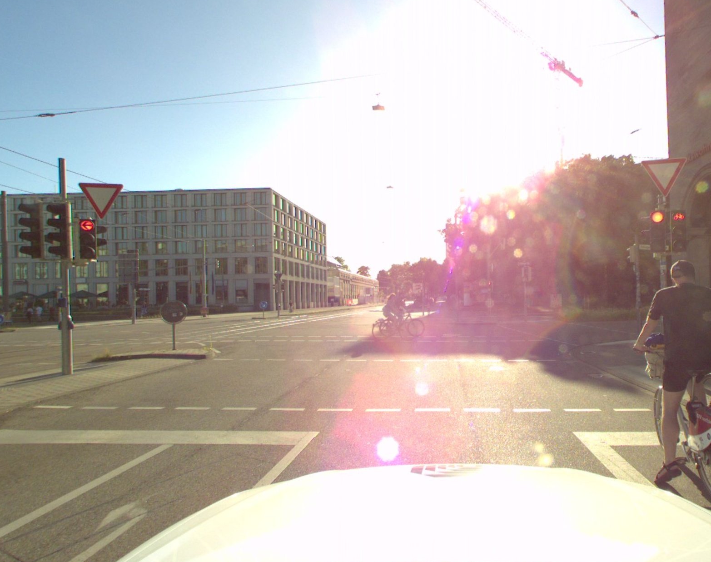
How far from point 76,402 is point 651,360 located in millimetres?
8183

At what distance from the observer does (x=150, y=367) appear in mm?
11071

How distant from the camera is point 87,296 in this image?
8985cm

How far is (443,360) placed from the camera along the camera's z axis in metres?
11.0

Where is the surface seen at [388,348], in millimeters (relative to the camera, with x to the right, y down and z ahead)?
(1125, 2108, 13888)

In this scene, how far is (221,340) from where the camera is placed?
59.5ft

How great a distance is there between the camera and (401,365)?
34.7ft

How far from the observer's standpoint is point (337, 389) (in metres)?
7.84

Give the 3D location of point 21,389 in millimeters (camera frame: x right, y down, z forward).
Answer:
(-5636, 1889, 8899)

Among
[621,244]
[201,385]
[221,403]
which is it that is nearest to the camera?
[221,403]

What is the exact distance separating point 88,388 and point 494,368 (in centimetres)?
772

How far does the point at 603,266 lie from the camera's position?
1845 inches

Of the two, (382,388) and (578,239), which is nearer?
(382,388)

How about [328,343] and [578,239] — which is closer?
[328,343]

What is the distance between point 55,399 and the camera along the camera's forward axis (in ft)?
26.3

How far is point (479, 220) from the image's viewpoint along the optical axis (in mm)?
47887

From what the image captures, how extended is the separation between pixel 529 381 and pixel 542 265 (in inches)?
1450

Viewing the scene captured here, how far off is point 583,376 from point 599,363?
6.14ft

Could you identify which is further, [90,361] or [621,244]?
[621,244]

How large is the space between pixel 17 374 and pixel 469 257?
4027 centimetres

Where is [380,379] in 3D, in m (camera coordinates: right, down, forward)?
(0.55, 1.91, 8.68)

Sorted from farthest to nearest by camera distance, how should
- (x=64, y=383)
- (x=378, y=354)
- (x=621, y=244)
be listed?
(x=621, y=244)
(x=378, y=354)
(x=64, y=383)

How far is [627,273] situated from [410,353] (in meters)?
34.1
